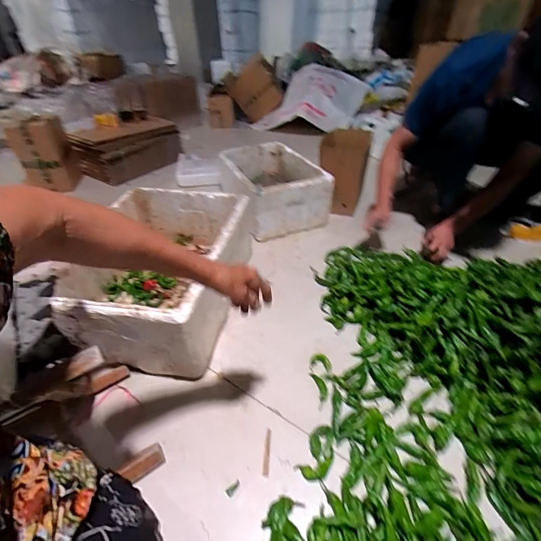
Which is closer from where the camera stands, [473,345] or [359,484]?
[359,484]

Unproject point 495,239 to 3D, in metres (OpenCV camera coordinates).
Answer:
(0.955, -0.133, 1.286)

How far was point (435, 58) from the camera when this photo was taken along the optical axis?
1259 mm

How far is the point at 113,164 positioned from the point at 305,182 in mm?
1120

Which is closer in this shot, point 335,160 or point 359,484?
point 359,484

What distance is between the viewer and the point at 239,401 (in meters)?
0.736

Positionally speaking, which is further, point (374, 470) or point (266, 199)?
point (266, 199)

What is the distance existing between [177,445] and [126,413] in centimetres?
15.3

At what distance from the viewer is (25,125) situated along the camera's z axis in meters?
1.422

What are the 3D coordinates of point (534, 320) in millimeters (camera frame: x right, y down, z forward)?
(574, 108, 659)

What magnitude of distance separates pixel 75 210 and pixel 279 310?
0.708 metres

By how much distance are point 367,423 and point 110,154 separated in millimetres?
1672

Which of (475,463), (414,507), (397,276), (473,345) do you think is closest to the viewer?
(414,507)

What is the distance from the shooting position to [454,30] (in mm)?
1538

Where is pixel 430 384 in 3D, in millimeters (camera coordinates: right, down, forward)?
(397, 282, 752)

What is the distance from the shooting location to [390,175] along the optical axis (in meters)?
1.131

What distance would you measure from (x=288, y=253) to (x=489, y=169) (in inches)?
29.20

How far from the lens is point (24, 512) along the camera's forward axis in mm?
273

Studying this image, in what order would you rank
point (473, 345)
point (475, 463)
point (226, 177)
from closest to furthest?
point (475, 463), point (473, 345), point (226, 177)

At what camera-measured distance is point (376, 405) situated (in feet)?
2.306

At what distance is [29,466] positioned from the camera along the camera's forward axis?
0.969 feet

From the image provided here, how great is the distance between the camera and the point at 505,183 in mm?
1007

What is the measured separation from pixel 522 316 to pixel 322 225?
0.790 m
